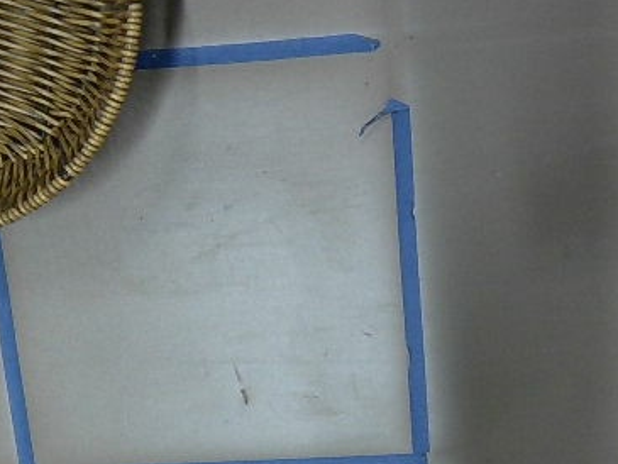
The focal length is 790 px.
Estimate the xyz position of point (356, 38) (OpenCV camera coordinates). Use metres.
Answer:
(0.025, -0.102, 0.425)

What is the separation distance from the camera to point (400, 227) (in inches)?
17.19

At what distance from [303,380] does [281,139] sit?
0.454ft

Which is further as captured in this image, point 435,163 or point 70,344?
point 70,344

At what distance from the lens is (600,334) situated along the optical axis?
1.398 ft

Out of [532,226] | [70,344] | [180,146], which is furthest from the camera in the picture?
[70,344]

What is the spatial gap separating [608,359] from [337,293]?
158mm

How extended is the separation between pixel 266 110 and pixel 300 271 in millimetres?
91

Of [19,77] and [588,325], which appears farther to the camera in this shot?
[19,77]

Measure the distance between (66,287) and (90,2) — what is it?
0.159 metres

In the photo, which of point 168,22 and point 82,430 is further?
point 82,430

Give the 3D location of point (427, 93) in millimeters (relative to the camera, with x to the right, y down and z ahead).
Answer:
(63, -74, 423)

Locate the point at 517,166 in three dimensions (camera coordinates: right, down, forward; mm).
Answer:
(112, -35, 420)

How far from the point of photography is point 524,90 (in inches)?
16.28

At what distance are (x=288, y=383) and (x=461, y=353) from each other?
0.335 feet

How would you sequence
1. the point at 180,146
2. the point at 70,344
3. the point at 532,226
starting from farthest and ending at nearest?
the point at 70,344
the point at 180,146
the point at 532,226

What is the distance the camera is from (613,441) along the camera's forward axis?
434 mm

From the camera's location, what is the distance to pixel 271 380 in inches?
18.27

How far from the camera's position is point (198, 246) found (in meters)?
0.459

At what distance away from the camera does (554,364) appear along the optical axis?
43.3 centimetres

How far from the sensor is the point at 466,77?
418 mm

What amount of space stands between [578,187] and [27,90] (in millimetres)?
305

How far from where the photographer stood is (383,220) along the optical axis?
43.8 cm
